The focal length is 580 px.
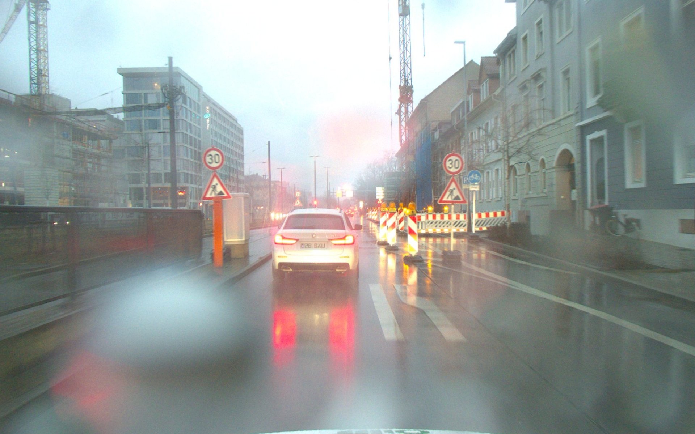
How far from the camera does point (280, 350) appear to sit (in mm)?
10828

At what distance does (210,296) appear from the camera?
944 centimetres

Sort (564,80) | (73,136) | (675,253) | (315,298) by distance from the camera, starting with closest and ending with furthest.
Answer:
1. (315,298)
2. (675,253)
3. (564,80)
4. (73,136)

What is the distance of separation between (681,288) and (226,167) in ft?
36.1

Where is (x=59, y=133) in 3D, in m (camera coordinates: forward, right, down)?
(33.12, -16.65, -4.34)

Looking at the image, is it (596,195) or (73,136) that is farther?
(73,136)

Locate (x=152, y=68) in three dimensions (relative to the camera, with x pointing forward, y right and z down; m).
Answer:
(15.08, -5.17, -3.57)

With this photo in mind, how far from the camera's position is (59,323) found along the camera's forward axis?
214 inches

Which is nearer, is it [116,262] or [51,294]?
[51,294]

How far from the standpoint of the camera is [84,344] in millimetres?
5859

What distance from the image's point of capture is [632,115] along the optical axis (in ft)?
70.6

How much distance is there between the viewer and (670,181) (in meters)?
19.1

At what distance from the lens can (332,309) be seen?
11.0m

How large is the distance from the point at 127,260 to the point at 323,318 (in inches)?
170

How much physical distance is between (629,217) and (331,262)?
14386mm

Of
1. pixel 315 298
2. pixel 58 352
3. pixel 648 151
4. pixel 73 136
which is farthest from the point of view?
pixel 73 136

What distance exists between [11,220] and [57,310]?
3.25ft

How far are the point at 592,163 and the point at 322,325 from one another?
60.9ft

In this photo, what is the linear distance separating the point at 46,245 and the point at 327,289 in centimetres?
604

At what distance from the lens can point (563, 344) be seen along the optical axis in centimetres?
682

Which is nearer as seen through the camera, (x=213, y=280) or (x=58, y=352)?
(x=58, y=352)

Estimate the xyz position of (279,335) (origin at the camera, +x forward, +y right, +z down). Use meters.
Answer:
(10.97, -1.37, 2.19)

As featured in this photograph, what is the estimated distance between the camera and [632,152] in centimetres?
2183
